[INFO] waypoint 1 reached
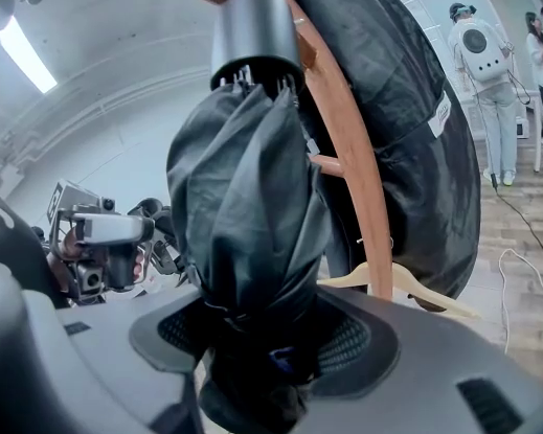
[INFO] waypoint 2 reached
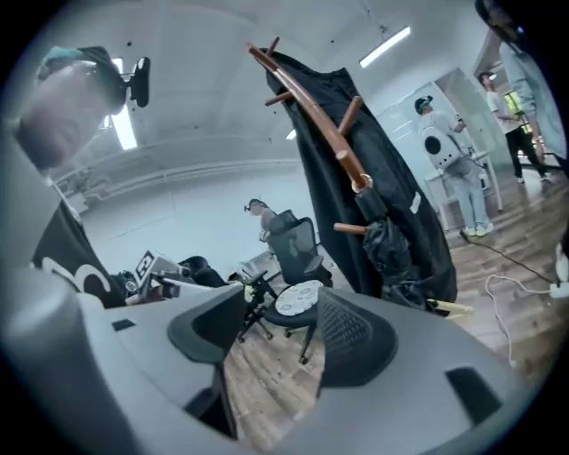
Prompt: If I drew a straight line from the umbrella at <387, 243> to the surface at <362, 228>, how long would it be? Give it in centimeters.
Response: 8.6 centimeters

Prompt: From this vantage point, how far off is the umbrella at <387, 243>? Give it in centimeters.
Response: 18.1 centimeters

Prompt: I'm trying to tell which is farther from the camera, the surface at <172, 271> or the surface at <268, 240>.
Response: The surface at <268, 240>

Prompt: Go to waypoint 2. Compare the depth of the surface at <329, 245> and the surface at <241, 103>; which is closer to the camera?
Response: The surface at <329, 245>

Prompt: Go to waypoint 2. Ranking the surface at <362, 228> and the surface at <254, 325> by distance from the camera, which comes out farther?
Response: The surface at <254, 325>

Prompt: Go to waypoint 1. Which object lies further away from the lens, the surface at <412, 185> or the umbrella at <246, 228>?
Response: The surface at <412, 185>

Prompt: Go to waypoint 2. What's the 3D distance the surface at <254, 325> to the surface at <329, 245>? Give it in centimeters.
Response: 172.7 centimeters

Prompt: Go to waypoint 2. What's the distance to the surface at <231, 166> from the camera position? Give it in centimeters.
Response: 311.8 centimeters

